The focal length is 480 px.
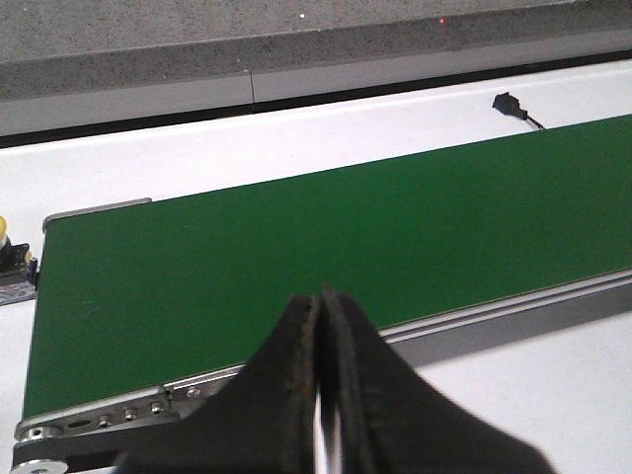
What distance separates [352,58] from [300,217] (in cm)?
25.2

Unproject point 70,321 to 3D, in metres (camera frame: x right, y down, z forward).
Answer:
(-0.155, 0.067, 0.307)

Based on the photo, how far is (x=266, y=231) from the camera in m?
0.36

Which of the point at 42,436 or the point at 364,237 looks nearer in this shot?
the point at 42,436

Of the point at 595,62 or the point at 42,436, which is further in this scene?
the point at 595,62

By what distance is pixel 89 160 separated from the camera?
50.7cm

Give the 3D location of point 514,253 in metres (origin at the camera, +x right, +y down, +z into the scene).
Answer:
(0.140, 0.027, 0.343)

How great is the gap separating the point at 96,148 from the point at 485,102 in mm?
444

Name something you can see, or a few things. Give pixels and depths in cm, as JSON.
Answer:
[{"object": "yellow button", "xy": [3, 229], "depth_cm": 35.4}]

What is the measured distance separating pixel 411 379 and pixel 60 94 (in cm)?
52.0

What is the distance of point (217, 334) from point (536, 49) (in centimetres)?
52.2

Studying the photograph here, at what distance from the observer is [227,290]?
1.058 ft

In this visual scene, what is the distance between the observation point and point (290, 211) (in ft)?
1.21

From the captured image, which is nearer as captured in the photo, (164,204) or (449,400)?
(449,400)

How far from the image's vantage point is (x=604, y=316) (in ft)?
1.27

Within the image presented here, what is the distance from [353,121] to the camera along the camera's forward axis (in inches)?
21.85

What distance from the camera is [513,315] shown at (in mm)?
337

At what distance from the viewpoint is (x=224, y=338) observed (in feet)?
0.98
